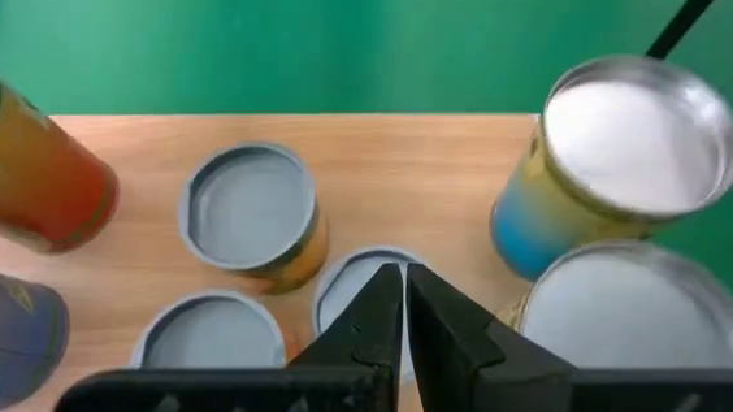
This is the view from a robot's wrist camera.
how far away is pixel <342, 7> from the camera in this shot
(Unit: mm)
It's 381 mm away.
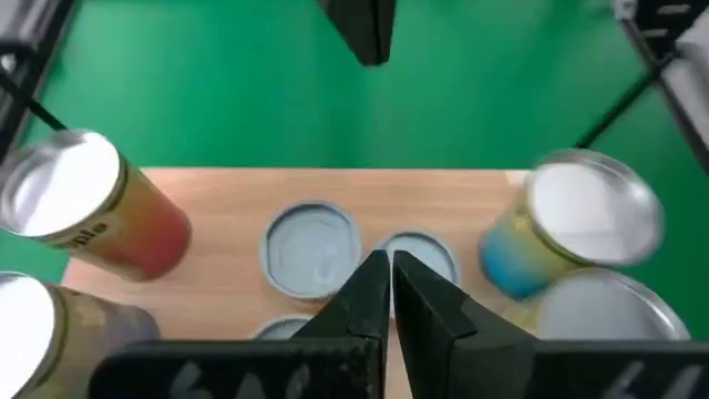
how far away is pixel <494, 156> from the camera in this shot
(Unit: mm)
It's 370 mm away.
